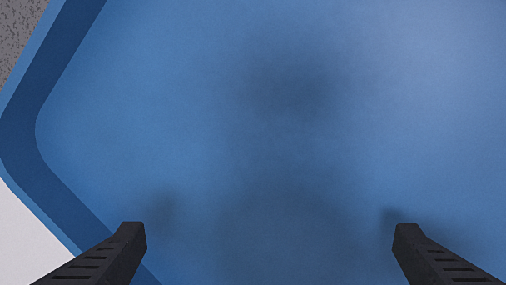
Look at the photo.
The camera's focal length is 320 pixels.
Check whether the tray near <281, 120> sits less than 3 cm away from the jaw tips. Nope.
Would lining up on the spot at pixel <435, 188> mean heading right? Yep.
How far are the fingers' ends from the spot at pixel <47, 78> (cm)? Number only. 12
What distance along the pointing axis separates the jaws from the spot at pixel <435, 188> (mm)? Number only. 13
